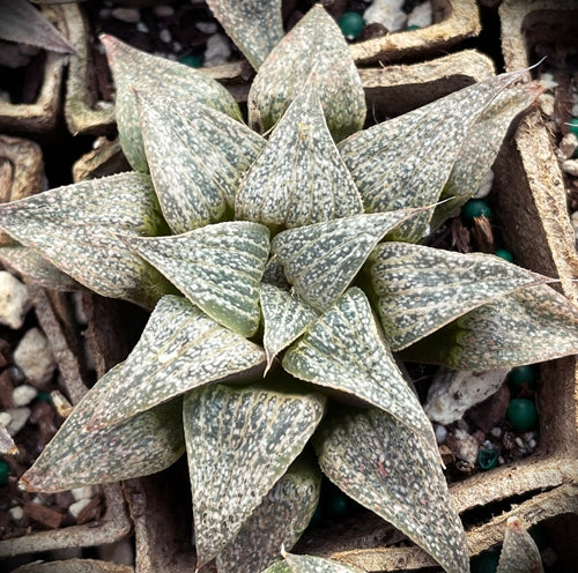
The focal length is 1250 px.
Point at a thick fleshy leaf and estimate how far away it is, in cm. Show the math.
Position in the image: (416, 153)
Edges: (363, 203), (523, 72)
Apparent span = √((523 − 363)² + (203 − 72)²) = 207 px
True span ≈ 2.5 cm
Depth = focal length × true span ÷ apparent span = 1250 × 2.5 ÷ 207 = 15.1 cm
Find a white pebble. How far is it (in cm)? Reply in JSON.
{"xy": [35, 357], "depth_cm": 18.4}
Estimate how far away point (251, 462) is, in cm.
14.0
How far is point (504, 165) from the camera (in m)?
0.173
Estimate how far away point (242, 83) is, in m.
0.175
